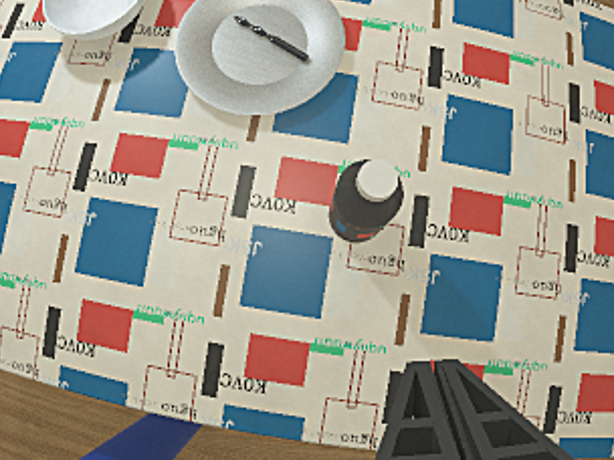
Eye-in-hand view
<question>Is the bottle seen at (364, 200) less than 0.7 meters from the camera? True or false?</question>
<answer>True.</answer>
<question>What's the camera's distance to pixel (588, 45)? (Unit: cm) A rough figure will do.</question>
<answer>54 centimeters.</answer>
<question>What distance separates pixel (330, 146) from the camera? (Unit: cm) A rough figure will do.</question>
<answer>51 centimeters.</answer>
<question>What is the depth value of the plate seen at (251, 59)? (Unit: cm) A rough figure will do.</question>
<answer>52 centimeters.</answer>
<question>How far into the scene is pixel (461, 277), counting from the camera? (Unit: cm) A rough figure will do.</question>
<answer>49 centimeters.</answer>
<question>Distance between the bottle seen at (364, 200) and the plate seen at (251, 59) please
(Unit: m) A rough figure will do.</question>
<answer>0.25 meters.</answer>
